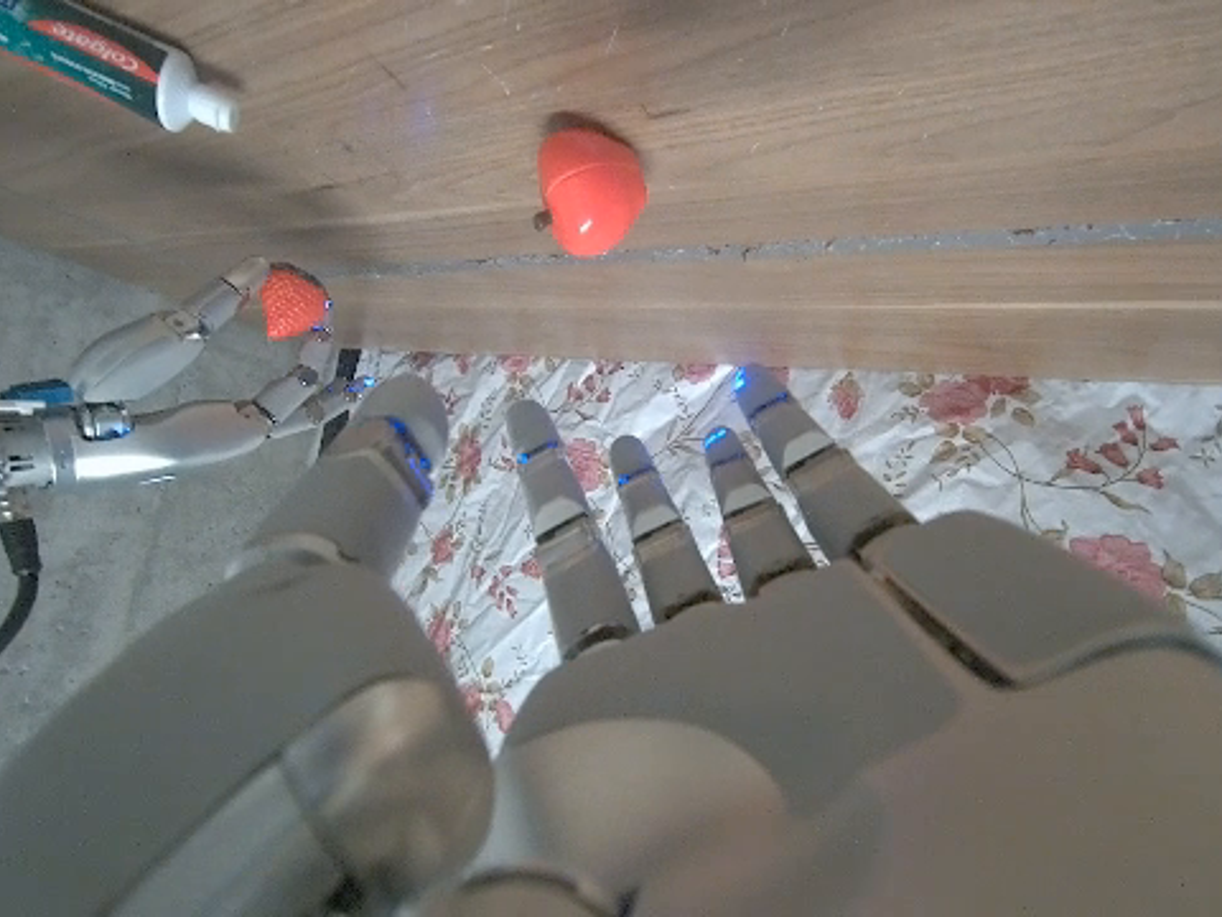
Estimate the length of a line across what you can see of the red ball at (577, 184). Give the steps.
Physical size ≈ 5.5 cm
Edge pixels: (540, 184), (645, 184)
Size in pixels = 645 - 540 = 105 px
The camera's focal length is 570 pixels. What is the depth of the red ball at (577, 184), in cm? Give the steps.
Distance = focal length · physical size / size in pixels = 570 · 5.5 / 105 = 29.9 cm
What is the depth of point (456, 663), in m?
0.795
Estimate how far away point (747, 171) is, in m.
0.321
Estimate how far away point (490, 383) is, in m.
0.845
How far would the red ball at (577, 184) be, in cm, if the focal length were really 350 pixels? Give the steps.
Distance = focal length · physical size / size in pixels = 350 · 5.5 / 105 = 18.3 cm
